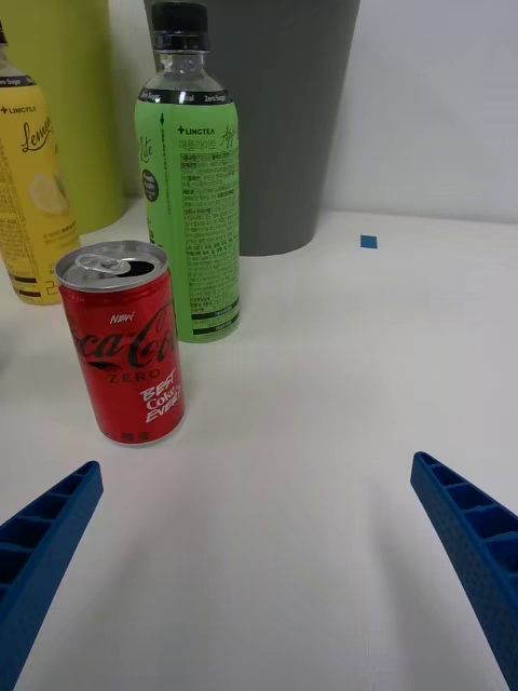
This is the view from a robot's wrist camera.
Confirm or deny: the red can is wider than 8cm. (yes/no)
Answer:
no
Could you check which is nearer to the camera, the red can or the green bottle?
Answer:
red can
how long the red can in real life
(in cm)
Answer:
11.0
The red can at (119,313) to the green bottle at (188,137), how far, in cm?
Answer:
11.8
